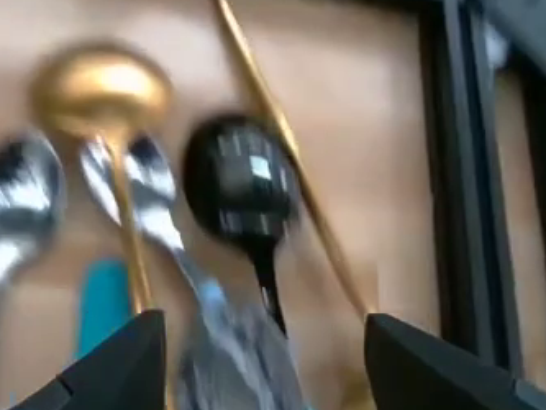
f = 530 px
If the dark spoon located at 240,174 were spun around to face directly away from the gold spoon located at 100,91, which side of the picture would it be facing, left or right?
right
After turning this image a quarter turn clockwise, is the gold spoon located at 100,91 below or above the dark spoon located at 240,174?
above
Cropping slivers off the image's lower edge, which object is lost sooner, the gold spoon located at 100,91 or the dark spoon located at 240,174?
the dark spoon
